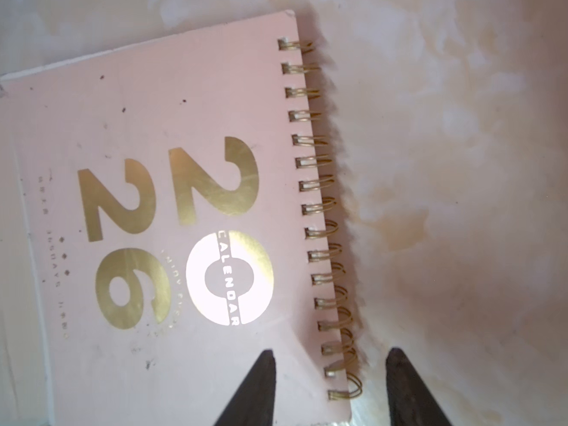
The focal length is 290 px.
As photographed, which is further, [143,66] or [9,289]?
[9,289]

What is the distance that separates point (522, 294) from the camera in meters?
0.101

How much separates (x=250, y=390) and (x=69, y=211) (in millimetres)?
122

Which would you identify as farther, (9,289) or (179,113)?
(9,289)

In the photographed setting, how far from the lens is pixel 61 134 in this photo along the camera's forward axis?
150 millimetres

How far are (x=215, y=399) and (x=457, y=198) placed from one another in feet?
0.427

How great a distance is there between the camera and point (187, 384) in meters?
0.138

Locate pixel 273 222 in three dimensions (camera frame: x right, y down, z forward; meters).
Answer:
(-0.003, 0.003, 0.120)

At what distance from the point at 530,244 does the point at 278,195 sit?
100mm

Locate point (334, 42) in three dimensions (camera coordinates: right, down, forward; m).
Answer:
(0.021, -0.066, 0.116)

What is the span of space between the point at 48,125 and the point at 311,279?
5.50 inches

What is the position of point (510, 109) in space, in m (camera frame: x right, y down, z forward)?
(0.086, -0.037, 0.097)

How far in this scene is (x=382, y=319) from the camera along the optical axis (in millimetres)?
118

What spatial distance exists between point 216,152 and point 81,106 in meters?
0.070

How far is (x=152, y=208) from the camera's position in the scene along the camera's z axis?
0.444ft

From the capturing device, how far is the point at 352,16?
0.113 meters

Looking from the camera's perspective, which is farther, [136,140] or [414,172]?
[136,140]

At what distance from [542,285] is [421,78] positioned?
89mm

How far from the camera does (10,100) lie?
0.526ft

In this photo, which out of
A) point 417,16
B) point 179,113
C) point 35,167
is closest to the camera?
point 417,16

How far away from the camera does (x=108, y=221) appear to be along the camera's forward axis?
0.143 m

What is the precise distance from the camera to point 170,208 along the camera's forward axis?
0.133 metres

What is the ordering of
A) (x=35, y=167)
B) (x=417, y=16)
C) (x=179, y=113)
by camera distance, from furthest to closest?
(x=35, y=167), (x=179, y=113), (x=417, y=16)
